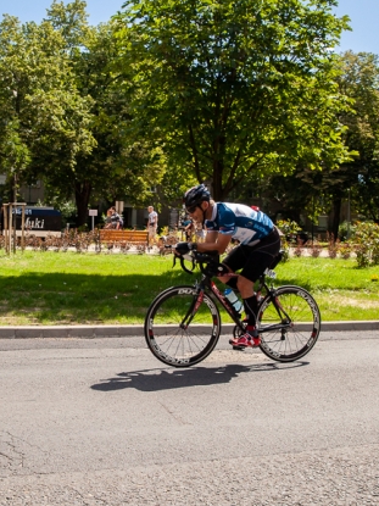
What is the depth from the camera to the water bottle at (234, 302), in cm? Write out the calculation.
Opposite edges: (224, 289), (241, 312)
Real size across the view: about 30.2 cm
Size in the image = sqrt((241 - 224)^2 + (312 - 289)^2) = 29 px
Focal length: about 640 px
Depth = focal length * real size / size in the image = 640 * 30.2 / 29 = 666.5 cm
